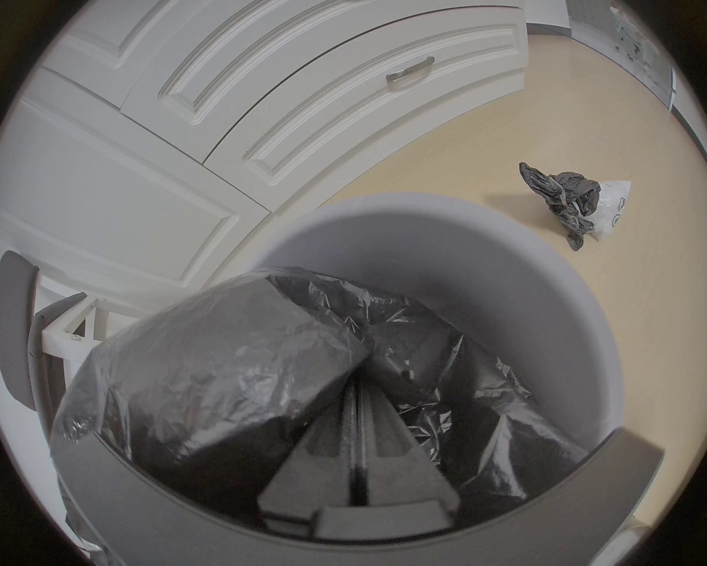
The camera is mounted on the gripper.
[request] How far is it from pixel [285, 173] over to pixel [400, 210]? Report lengths in cm. Answer in JSON.
[reply] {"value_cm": 35.5}
[request] I'm trying to figure out if pixel [249, 171] or pixel [400, 210] is closer to the camera. Which? Answer in JSON.
[reply] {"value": "pixel [400, 210]"}
[request] Between pixel [189, 266] and pixel [285, 173], what's closest to the camera? Answer in JSON.
[reply] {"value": "pixel [285, 173]"}
[request] need distance pixel [445, 188] to pixel [189, 266]
Report lengths in cm. Answer in JSON.
[reply] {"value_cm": 62.7}
